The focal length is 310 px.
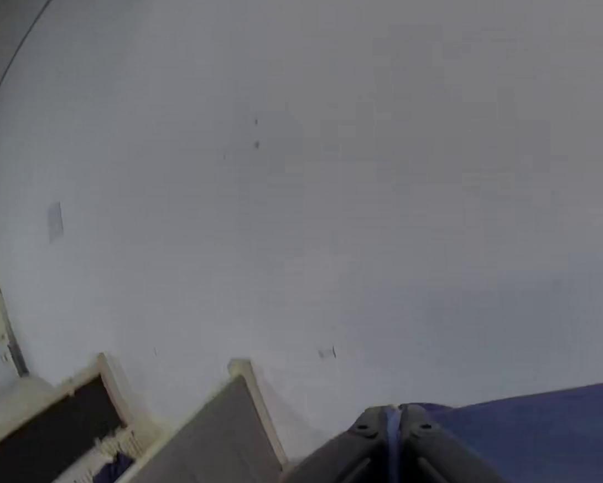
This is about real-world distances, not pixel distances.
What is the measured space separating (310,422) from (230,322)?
379mm

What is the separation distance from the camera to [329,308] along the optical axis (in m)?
0.758

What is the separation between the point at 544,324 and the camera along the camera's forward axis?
53.5 cm

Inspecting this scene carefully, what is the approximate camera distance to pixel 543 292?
53.1cm

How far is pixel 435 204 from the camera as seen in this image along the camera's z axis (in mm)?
615

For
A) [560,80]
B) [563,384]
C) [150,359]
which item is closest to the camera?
[560,80]

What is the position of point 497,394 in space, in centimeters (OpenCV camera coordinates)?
(46.6, 37.8, 60.2)

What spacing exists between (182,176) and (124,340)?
0.763 m

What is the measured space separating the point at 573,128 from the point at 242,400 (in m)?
1.067

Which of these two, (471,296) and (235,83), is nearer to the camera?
(471,296)

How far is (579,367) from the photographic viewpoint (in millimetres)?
500

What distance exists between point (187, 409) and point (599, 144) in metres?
1.520

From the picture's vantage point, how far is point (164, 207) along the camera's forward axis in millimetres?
955

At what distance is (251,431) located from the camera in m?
0.797

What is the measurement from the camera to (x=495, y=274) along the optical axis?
576mm

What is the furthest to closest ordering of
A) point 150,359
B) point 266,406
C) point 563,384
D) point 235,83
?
point 150,359
point 266,406
point 235,83
point 563,384

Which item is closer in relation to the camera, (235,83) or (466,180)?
(466,180)

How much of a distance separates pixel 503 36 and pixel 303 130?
1.628 ft

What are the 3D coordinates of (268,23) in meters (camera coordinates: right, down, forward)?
(-0.124, -0.567, 0.718)

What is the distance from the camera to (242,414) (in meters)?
0.796

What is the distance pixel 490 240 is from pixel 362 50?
51.3 cm

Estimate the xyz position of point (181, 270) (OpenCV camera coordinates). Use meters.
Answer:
(-0.381, 0.079, 0.959)

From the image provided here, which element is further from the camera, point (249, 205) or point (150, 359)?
point (150, 359)
